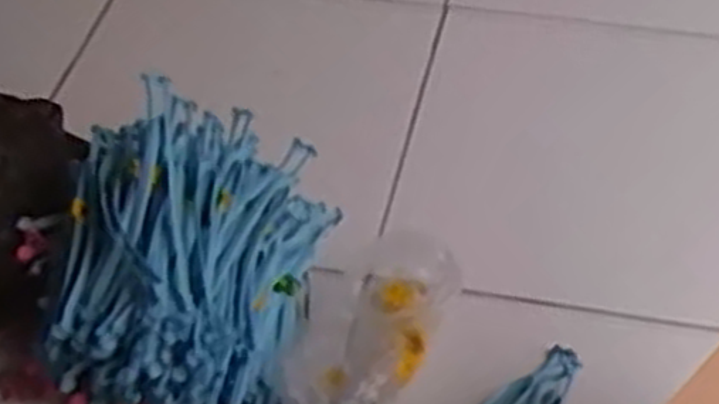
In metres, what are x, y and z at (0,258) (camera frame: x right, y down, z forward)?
(-0.299, 0.048, 0.907)

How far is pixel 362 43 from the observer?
119.5 centimetres

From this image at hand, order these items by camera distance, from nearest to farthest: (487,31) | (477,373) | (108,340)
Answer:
(108,340), (477,373), (487,31)

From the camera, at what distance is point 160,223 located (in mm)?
827

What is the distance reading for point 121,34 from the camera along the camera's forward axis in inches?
46.52

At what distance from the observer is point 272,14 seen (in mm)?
1197

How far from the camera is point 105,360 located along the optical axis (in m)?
0.821

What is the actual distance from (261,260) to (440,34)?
40.4 cm

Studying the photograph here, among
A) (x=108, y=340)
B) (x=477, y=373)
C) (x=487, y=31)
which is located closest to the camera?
(x=108, y=340)

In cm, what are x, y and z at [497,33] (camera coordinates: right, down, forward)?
(14.7, -18.0, 112.7)

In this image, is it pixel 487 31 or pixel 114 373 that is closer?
pixel 114 373

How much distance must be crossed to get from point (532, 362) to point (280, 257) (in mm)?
231

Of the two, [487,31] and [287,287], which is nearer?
[287,287]

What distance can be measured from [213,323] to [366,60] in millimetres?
461

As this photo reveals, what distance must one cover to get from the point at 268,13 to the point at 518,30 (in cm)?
28.2

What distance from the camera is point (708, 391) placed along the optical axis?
23.44 inches

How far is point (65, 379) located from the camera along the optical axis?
0.848 metres

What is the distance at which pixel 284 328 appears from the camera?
90.2 cm

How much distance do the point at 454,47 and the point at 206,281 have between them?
1.446 ft

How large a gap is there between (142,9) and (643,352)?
663mm

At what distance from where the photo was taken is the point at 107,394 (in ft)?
2.790

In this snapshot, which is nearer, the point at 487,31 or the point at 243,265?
the point at 243,265

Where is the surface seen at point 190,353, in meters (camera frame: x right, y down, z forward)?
(-0.125, 0.113, 0.798)
